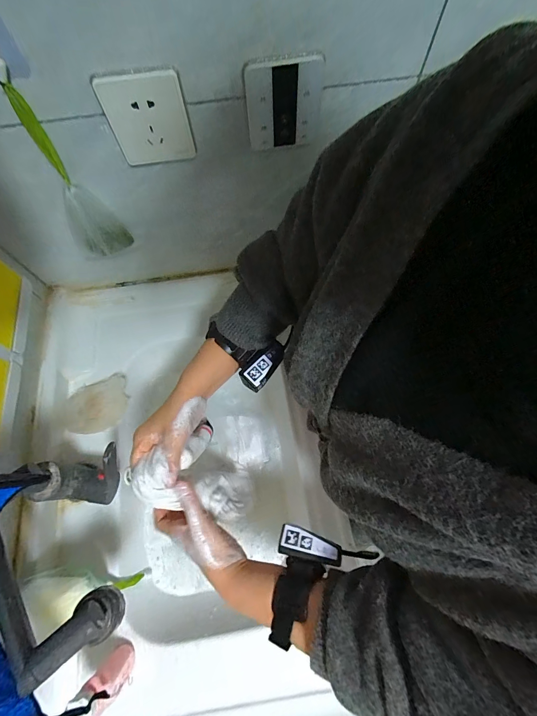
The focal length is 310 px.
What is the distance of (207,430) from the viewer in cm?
43.3

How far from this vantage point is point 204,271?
24.92 inches

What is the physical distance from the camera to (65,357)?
56.6 centimetres

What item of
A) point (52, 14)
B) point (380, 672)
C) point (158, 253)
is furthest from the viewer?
point (158, 253)

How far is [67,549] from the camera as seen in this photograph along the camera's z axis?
0.467 m

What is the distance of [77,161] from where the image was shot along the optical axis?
38.3 cm

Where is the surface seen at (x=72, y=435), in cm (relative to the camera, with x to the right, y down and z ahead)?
(-32.7, 12.9, 51.8)

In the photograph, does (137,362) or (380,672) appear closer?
(380,672)

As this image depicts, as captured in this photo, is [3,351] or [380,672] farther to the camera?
[3,351]

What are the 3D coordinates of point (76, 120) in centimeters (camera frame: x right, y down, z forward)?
(-21.5, -26.6, 34.9)

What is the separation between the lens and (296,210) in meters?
0.300

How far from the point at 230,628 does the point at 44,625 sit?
0.772 ft

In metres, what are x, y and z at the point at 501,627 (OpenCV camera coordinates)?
(0.126, 0.145, 0.168)

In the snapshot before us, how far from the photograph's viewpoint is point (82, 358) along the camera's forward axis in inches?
22.79

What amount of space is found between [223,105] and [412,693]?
56.0 cm

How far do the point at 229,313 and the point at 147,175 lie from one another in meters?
0.222

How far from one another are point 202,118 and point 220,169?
6.9 centimetres

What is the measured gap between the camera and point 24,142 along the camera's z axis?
0.353 meters

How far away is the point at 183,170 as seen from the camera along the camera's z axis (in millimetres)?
419

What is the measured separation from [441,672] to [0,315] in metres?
0.561

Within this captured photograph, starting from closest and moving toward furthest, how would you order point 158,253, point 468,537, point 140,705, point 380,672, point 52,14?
point 468,537
point 380,672
point 52,14
point 140,705
point 158,253

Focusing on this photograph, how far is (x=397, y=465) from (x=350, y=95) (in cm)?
40.8

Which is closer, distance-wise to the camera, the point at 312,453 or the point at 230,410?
the point at 312,453
